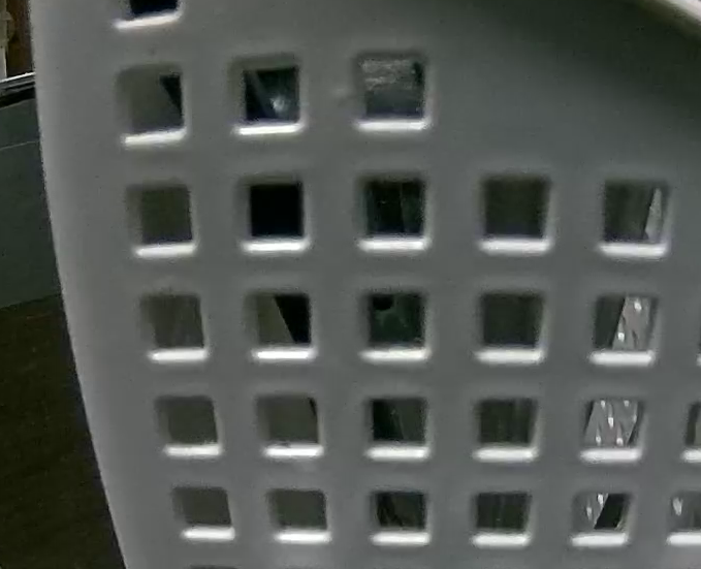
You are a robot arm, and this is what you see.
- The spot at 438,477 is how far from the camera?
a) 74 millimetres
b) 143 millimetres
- a)
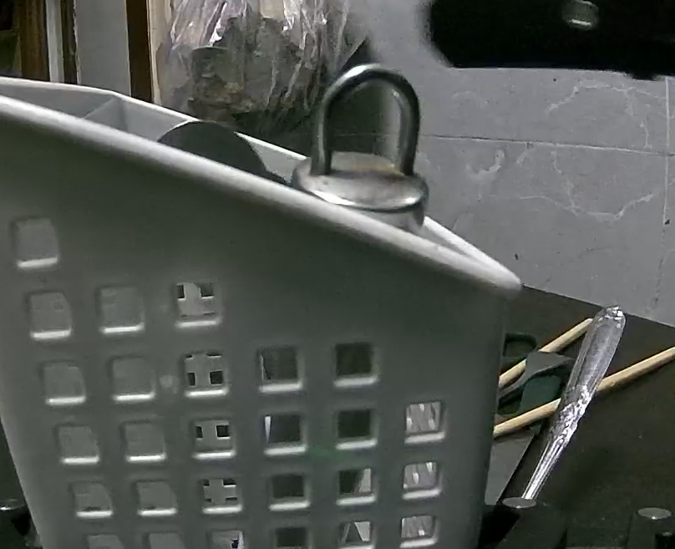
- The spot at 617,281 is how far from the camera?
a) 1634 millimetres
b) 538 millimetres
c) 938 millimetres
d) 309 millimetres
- b)
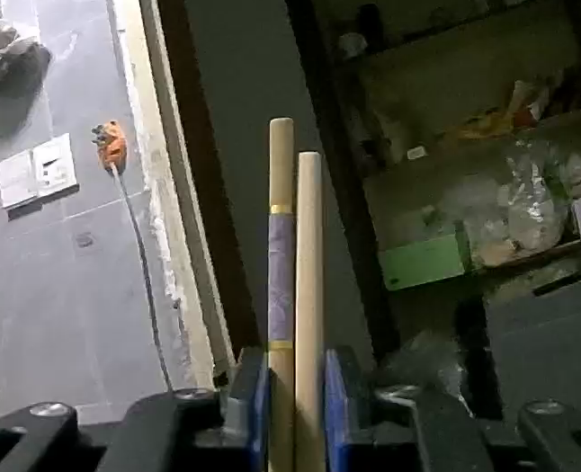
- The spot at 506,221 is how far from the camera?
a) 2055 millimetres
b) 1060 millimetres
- a)
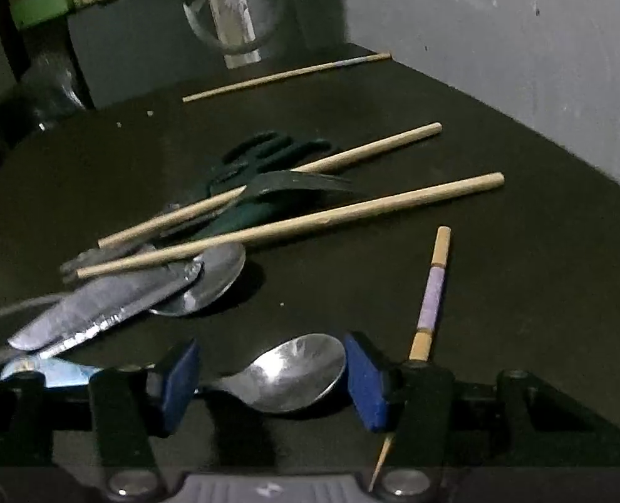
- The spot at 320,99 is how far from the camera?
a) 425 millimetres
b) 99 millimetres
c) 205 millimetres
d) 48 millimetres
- a)
